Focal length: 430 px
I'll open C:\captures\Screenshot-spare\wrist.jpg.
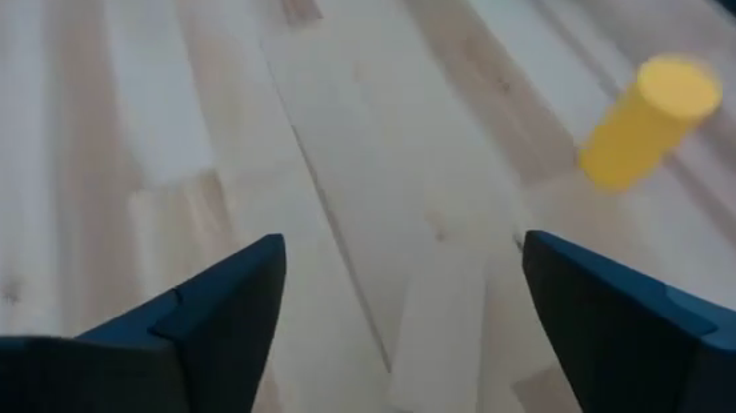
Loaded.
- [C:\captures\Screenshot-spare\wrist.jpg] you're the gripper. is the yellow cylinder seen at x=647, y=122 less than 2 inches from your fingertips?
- no
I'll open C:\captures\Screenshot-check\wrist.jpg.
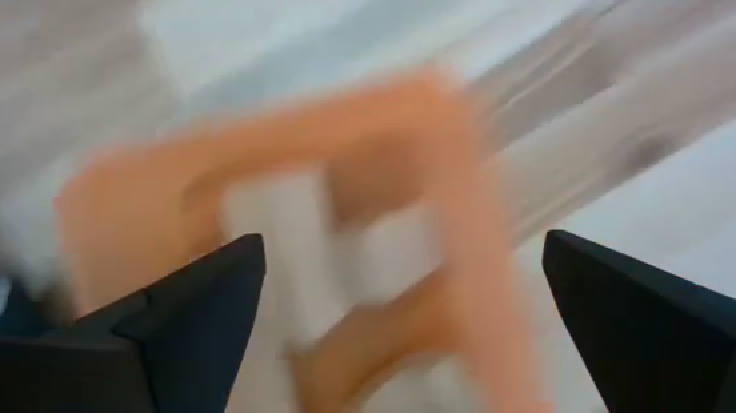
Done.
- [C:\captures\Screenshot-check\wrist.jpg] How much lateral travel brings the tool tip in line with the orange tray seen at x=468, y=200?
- Around 1.5 inches right.
